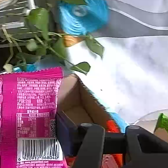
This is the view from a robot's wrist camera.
What's the distance from my viewpoint to the pink snack packet @ column 19, row 119? [cm]
13.0 cm
What depth does the camera see point column 81, row 47 at? [cm]
47.0 cm
Not the pixel distance, the real one: how far is point column 16, row 96 from the pink snack packet @ column 19, row 119? [cm]
1.5 cm
Distance of point column 30, row 122 from the lens? [cm]
13.2 cm
Checking: how far is point column 16, row 96 from my camera right now? [cm]
13.5 cm
